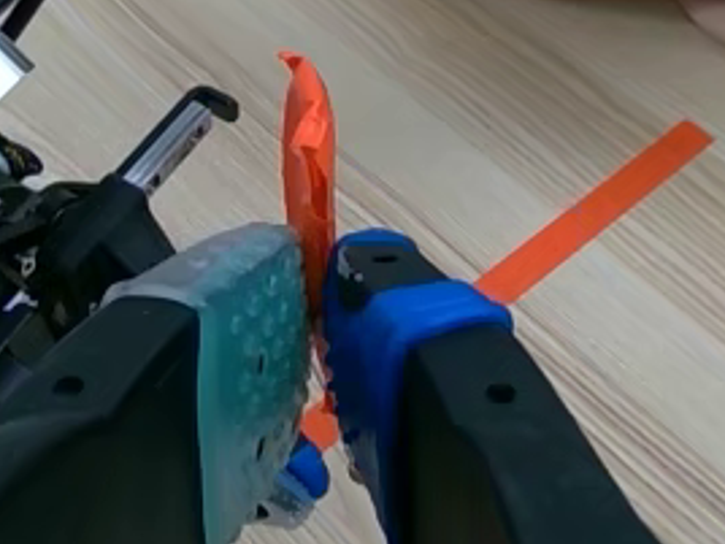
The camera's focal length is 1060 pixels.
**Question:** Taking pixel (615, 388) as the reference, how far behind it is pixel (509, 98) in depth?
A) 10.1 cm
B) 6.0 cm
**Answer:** A) 10.1 cm

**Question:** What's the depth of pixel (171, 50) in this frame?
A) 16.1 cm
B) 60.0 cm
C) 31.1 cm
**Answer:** B) 60.0 cm

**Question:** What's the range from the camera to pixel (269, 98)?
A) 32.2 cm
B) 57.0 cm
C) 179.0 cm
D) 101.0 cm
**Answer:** B) 57.0 cm

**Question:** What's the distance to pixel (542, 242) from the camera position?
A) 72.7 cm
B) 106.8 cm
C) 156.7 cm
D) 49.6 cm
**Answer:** D) 49.6 cm

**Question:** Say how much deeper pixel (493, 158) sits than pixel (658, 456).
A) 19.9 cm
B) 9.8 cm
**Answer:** B) 9.8 cm

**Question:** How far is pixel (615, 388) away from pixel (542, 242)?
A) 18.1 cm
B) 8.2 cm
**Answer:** B) 8.2 cm

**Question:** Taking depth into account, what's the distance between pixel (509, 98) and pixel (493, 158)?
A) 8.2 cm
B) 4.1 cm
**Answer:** B) 4.1 cm

